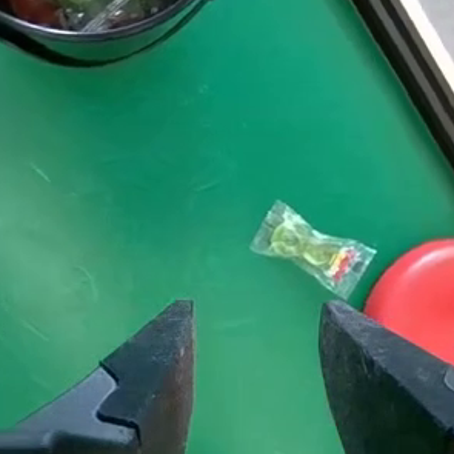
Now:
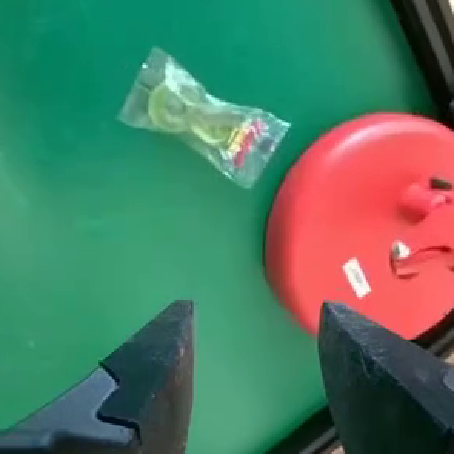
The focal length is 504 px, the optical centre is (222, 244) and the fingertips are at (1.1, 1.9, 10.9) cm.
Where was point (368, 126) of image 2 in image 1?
[435, 250]
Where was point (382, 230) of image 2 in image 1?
[452, 330]
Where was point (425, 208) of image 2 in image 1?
out of view
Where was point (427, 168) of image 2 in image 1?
out of view
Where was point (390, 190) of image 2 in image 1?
out of view
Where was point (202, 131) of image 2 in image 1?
[310, 257]
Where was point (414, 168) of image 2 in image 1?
out of view
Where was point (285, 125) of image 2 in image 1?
[372, 252]
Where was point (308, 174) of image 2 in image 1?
[390, 288]
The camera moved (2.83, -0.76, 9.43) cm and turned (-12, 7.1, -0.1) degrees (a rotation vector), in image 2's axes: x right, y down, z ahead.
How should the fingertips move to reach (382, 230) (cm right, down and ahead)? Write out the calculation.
Match in image 1: (452, 330)
Lens distortion: small
Corrected for the turn = (452, 330) rotated by (12, -7.1, 0.1) degrees = (378, 222)
Shift in y = 222 - 230 = -8 px, too small to triangulate
Depth ~ 29.0 cm
Right of the camera = (x - centre x) * depth / focal length = (382 - 222) * 29.0 / 504 = 9.2 cm
Down from the camera = (y - centre y) * depth / focal length = (230 - 244) * 29.0 / 504 = -0.8 cm
From the fingertips = (right, down, depth) - fingertips = (9.2, -0.8, 29.0) - (1.1, 1.9, 10.9) = (8.1, -2.7, 18.1) cm
Between the fingers? no
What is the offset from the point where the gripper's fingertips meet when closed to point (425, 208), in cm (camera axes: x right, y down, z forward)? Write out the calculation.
Match in image 1: out of view, so can't triangulate
Depth ~ 27.3 cm
Right of the camera = (x - centre x) * depth / focal length = (425 - 222) * 27.3 / 504 = 11.0 cm
Down from the camera = (y - centre y) * depth / focal length = (208 - 244) * 27.3 / 504 = -2.0 cm
From the fingertips = (right, down, depth) - fingertips = (11.0, -2.0, 27.3) - (1.1, 1.9, 10.9) = (9.9, -3.9, 16.4) cm
Between the fingers? no
